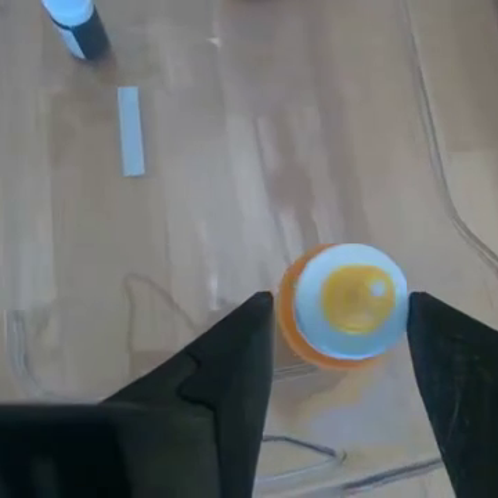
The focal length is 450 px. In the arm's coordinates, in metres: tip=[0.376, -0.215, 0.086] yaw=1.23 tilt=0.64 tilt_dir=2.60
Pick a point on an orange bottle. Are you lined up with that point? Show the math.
Orange bottle: at (338, 305)
Spot straight below the gripper: (338, 325)
Error right in the image ≈ -0.001 m
Error up in the image ≈ 0.004 m
Image right, in the arm's axes = (cos(yaw), sin(yaw)) = (cos(1.23), sin(1.23)) = (0.334, 0.942)
Image up, in the arm's axes = (-sin(yaw), cos(yaw)) = (-0.942, 0.334)
Move = error right * image right + error up * image up = -0.001 * (0.334, 0.942) + 0.004 * (-0.942, 0.334) = (-0.004, 0.000) m
New position = tip + move = (0.376, -0.215) + (-0.004, 0.000) = (0.372, -0.215) m
Length of the move = sqrt((-0.004)^2 + 0.000^2) = 0.004 m
Lined up (within 0.02 m)? 0.004 < 0.02, so yes
